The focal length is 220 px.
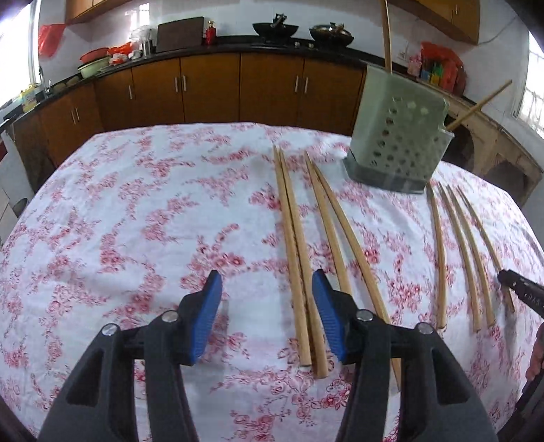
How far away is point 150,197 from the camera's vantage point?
0.682ft

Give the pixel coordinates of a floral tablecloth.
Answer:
[128,218]

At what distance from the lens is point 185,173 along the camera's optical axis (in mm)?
240

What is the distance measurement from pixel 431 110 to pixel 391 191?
0.122 metres

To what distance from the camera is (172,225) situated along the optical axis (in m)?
0.184

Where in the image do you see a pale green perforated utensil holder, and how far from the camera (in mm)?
(399,151), 215 mm

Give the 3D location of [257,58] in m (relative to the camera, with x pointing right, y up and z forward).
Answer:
(-0.081, 0.948, 0.996)

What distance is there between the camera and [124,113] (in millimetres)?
1168

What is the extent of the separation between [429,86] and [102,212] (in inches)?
61.24

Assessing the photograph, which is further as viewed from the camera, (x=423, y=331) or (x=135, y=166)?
(x=135, y=166)

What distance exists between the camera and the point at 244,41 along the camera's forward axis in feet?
4.131

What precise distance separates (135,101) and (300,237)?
159.8 cm

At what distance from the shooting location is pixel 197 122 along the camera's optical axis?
1300 mm

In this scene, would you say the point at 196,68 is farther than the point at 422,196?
Yes

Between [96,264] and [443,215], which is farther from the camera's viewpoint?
[443,215]

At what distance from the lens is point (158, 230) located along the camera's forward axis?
0.584ft

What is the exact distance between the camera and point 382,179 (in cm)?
24.7

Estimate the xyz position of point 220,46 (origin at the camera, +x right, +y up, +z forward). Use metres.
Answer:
(-0.326, 1.119, 1.020)

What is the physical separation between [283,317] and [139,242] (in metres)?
0.138
